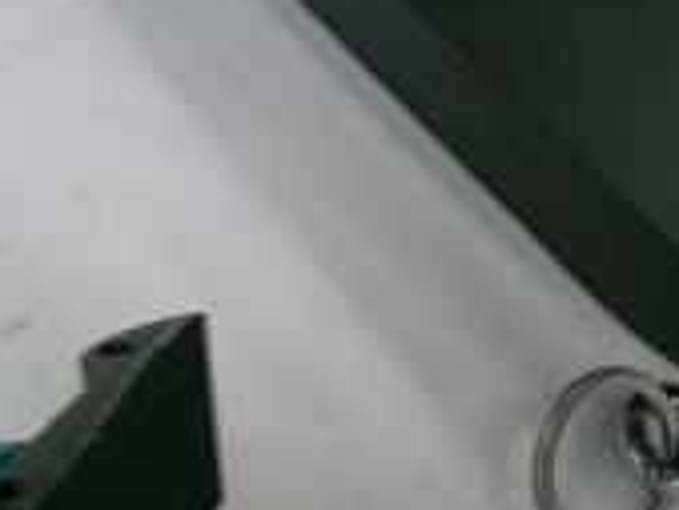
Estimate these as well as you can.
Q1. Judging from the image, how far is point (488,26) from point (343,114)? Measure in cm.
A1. About 3.5cm, straight-line.

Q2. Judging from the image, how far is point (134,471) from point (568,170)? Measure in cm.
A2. About 8.0cm, straight-line.

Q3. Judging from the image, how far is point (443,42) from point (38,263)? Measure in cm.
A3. About 7.7cm, straight-line.

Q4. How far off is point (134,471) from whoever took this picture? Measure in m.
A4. 0.082m.

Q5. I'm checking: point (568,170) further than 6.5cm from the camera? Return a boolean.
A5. True

